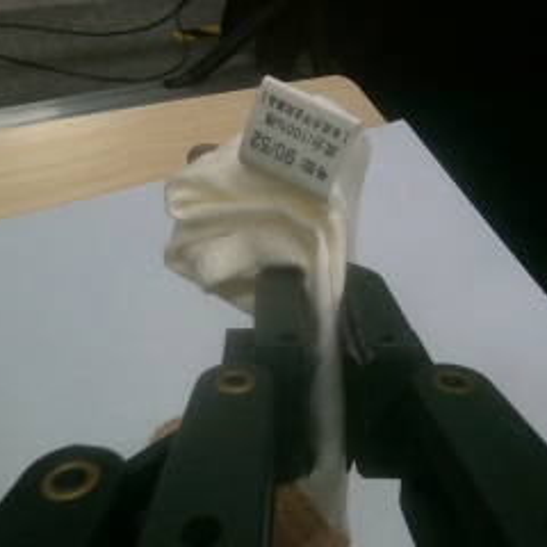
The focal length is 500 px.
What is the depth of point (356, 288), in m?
0.098
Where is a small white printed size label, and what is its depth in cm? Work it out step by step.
Location: (299, 137)
Edge pixels: (249, 114), (347, 158)
Span in the image = √((347 - 249)² + (158 - 114)²) = 107 px
Physical span ≈ 2.3 cm
Distance from the camera = focal length × physical span / span in the image = 500 × 2.3 / 107 = 10.7 cm
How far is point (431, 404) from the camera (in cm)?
6.7
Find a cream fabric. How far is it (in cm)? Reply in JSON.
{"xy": [265, 233], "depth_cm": 10.9}
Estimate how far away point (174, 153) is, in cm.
46.9
